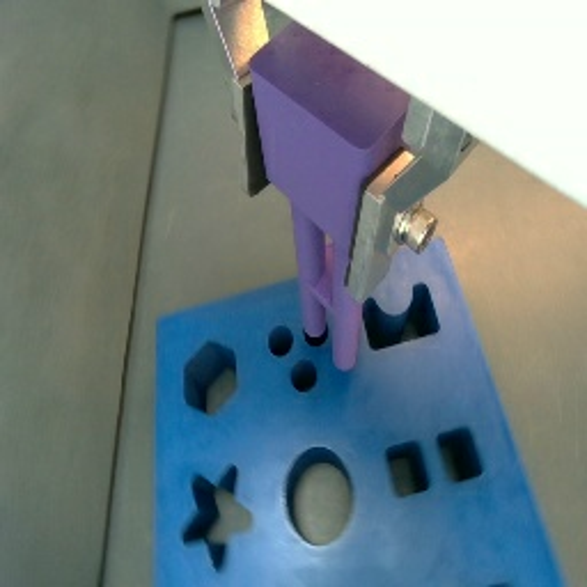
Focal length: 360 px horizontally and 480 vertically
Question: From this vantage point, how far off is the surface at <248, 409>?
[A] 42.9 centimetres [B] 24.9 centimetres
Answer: B

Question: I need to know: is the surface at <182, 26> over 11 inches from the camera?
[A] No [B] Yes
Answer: B

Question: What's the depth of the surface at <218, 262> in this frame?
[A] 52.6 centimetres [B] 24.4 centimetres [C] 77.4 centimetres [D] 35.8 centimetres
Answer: D

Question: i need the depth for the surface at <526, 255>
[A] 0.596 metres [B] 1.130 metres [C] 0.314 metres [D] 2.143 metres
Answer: C

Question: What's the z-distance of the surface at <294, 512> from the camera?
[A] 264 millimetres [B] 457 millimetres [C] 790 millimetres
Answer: A

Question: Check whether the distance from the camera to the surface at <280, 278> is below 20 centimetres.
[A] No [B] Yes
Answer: A

